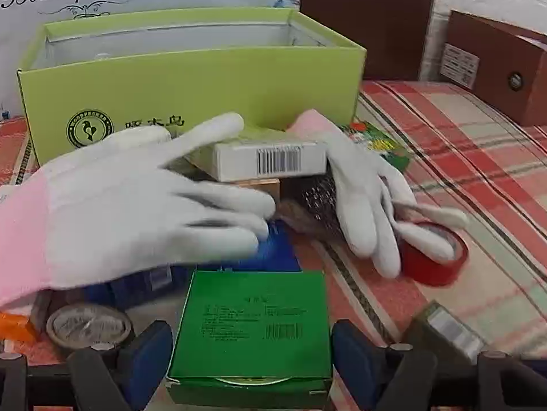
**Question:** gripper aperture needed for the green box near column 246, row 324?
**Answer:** About 5.2 centimeters

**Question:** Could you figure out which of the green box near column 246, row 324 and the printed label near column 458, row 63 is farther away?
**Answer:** The printed label

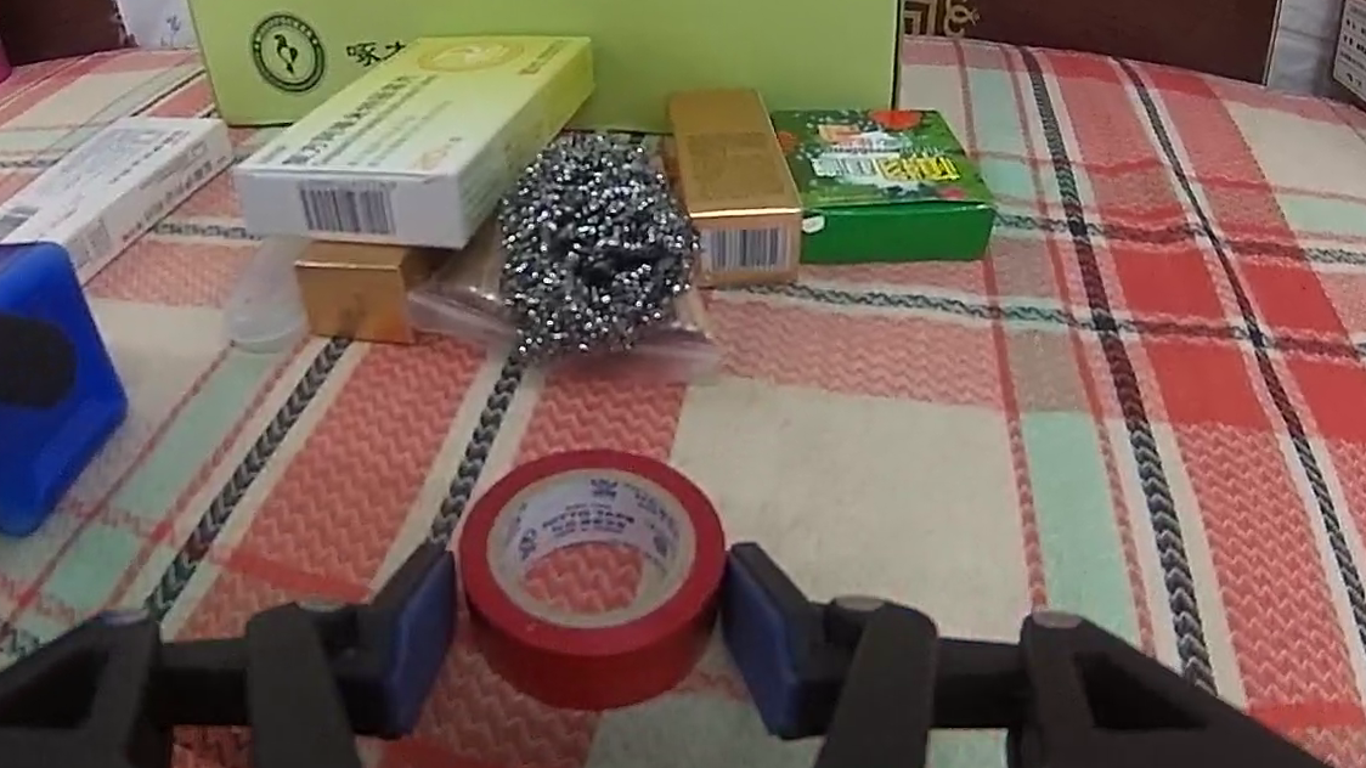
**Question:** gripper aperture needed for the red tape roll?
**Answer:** About 3.8 centimeters

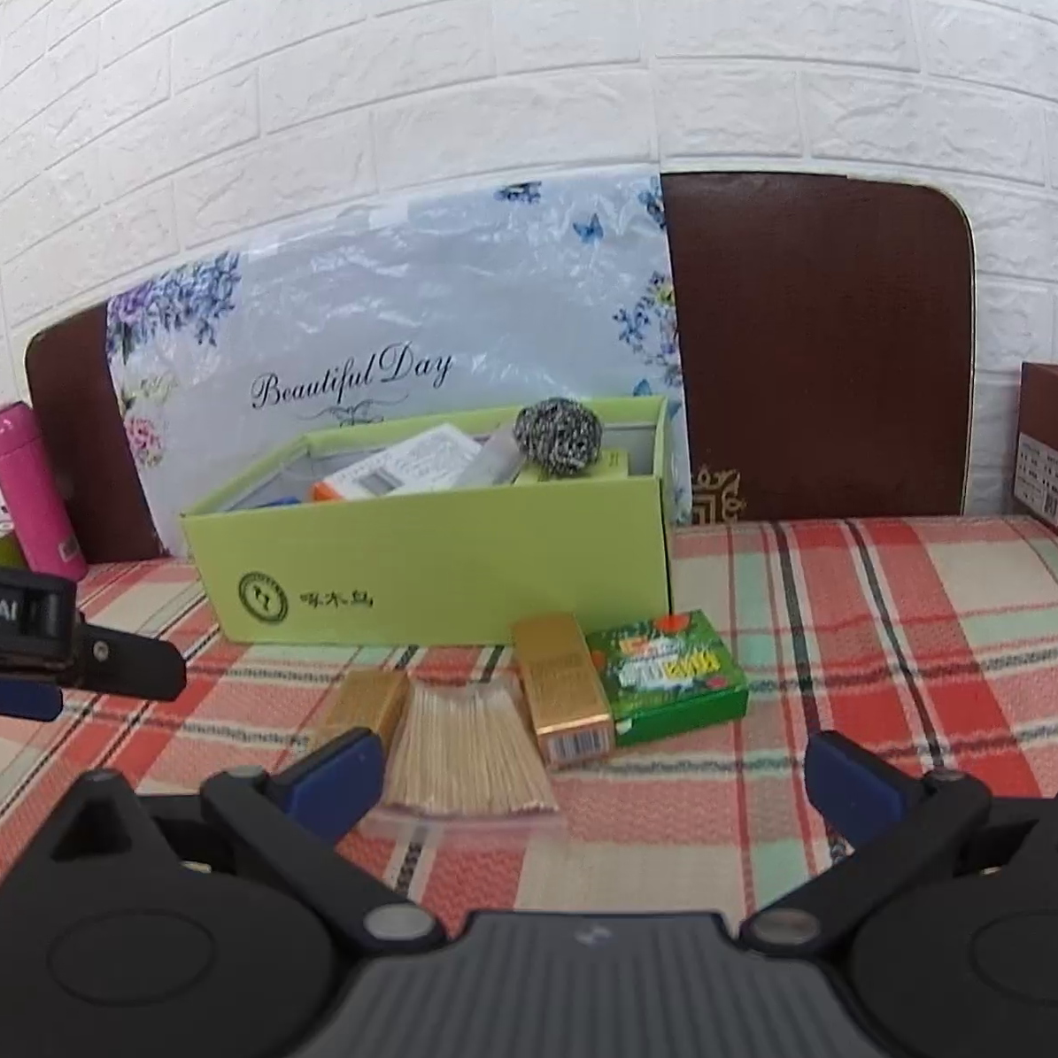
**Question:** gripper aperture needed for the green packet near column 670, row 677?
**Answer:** About 6.0 centimeters

